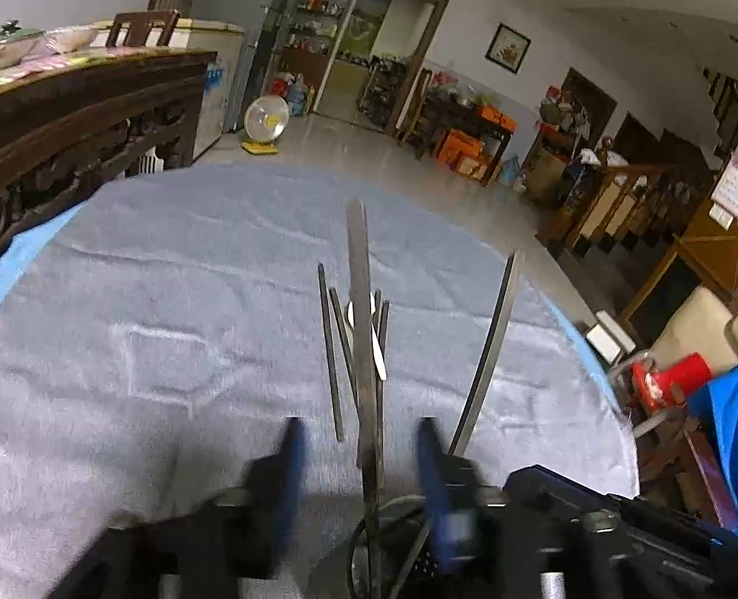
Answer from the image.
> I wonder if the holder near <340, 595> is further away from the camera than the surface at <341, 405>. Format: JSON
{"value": false}
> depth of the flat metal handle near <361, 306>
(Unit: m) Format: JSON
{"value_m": 0.115}
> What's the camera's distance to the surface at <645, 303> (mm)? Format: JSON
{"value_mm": 2002}
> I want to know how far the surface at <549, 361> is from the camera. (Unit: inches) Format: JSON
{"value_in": 19.1}
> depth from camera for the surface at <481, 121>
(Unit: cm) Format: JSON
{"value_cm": 364.8}
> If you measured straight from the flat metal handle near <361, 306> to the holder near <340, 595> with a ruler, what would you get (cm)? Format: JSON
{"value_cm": 12.8}
